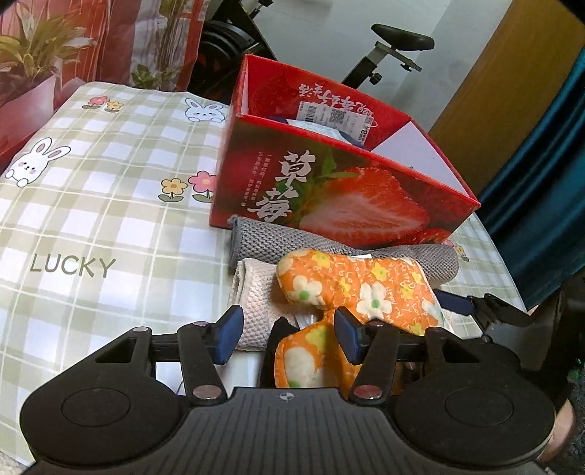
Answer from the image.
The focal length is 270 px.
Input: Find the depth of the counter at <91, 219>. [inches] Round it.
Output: About 9 inches
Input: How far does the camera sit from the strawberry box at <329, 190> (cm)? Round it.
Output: About 25 centimeters
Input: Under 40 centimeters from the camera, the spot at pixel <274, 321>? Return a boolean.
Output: True
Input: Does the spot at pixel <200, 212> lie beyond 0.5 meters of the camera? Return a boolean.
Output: False
